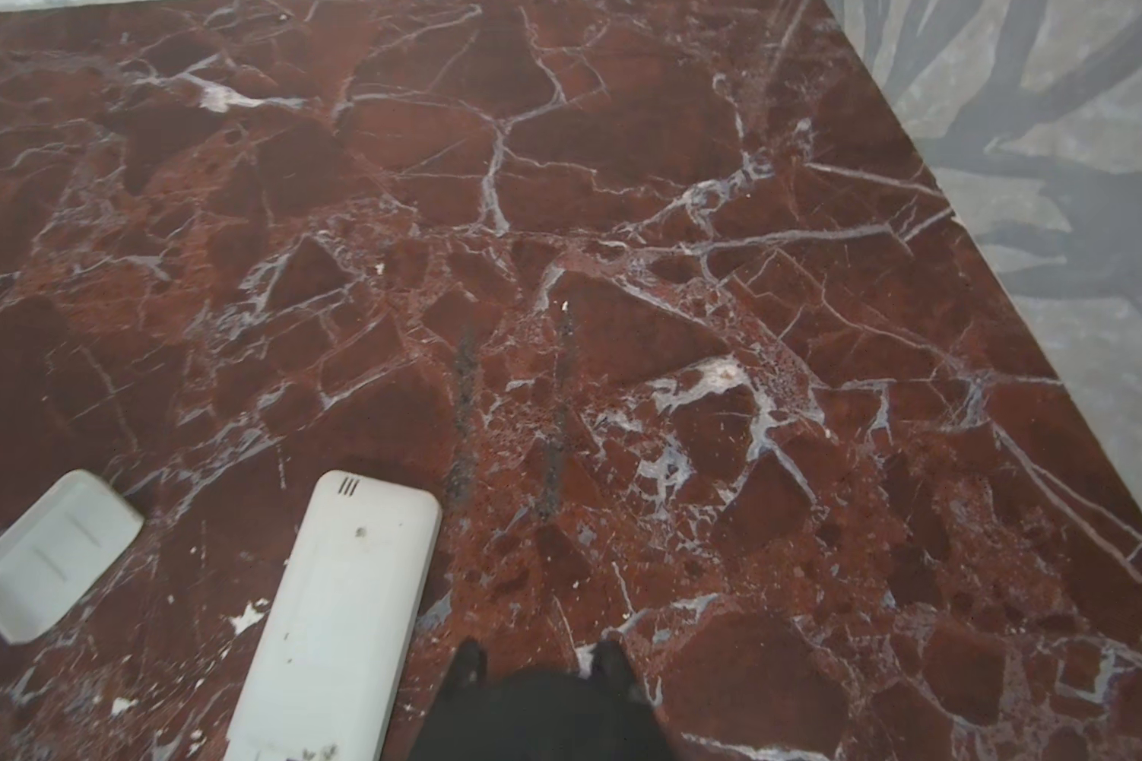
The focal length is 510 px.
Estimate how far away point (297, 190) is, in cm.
30.1
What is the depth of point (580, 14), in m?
0.37
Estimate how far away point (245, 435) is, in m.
0.24
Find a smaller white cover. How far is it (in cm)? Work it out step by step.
Location: (76, 530)
Opposite edges: (16, 522), (86, 591)
Size in the image = sqrt((86 - 16)**2 + (591 - 522)**2) = 98 px
Physical size ~ 3.9 cm
Distance = focal length * physical size / size in the image = 510 * 3.9 / 98 = 20.3 cm
